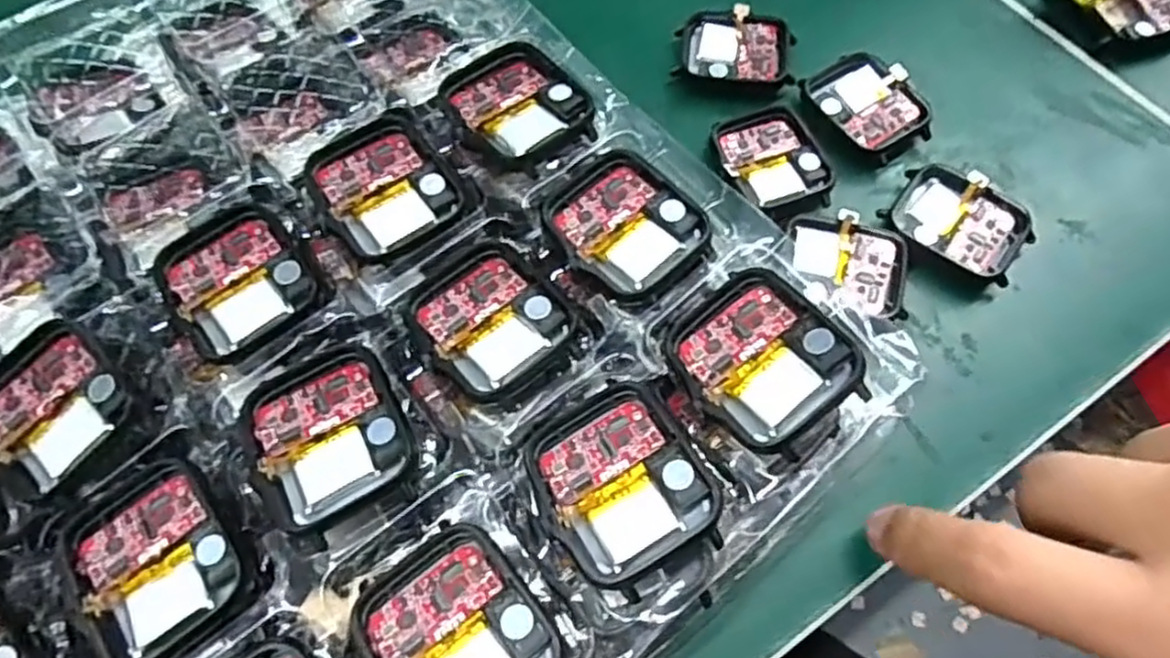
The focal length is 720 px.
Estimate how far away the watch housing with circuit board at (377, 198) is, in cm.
21.8
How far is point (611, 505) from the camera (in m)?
0.170
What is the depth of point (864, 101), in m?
0.276
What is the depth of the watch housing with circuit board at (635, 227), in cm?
20.9
